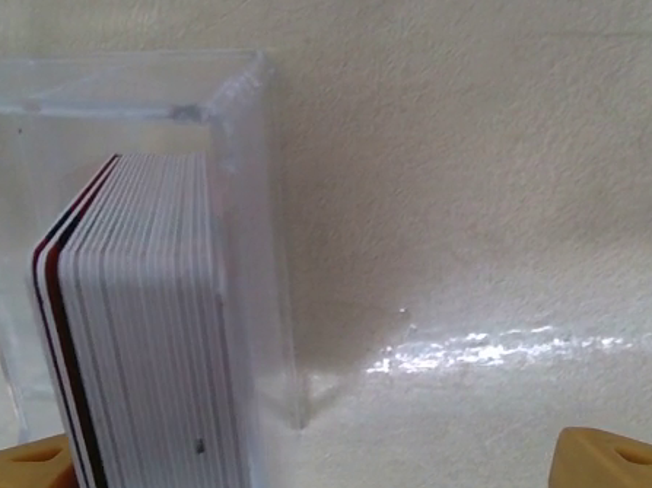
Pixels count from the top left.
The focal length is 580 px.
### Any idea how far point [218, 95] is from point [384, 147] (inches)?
They're about 1.5 inches apart.

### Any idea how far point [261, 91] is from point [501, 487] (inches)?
They're about 4.6 inches apart.

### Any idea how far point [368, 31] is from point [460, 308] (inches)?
They're about 2.6 inches apart.

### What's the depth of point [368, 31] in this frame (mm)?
The camera is 119 millimeters from point [368, 31].

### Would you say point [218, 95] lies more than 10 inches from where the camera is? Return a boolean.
False

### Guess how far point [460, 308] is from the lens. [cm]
About 13.5 centimeters.

